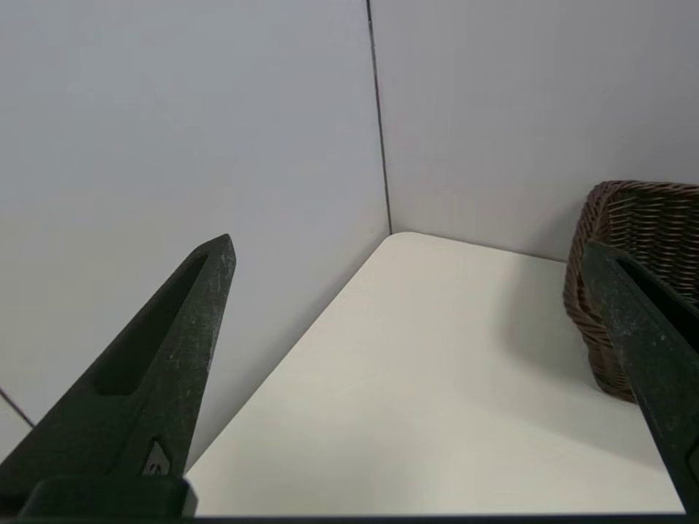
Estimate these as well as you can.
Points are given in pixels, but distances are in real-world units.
straight-line distance the point at x=71, y=417 to the point at x=381, y=93 = 473 mm
the point at x=344, y=448 camera depth = 355 mm
the point at x=468, y=266 depth (from camera) = 515 mm
farther item, the point at x=71, y=417 vs the point at x=381, y=93 = the point at x=381, y=93
which nearer the point at x=124, y=353 or the point at x=135, y=284 = the point at x=124, y=353
